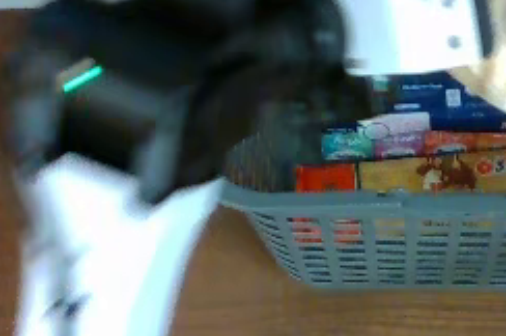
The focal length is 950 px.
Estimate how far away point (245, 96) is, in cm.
39.7
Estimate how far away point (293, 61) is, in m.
0.459
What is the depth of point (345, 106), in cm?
52.8
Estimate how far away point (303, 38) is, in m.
0.475
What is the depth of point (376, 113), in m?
0.521
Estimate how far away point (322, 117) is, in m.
0.537
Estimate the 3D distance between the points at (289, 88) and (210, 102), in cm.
11.4
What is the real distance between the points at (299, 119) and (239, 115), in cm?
14.8
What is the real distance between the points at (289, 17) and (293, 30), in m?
0.006
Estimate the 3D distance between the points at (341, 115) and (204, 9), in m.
0.139
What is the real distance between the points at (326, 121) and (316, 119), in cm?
0.7
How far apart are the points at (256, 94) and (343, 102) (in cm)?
12.7
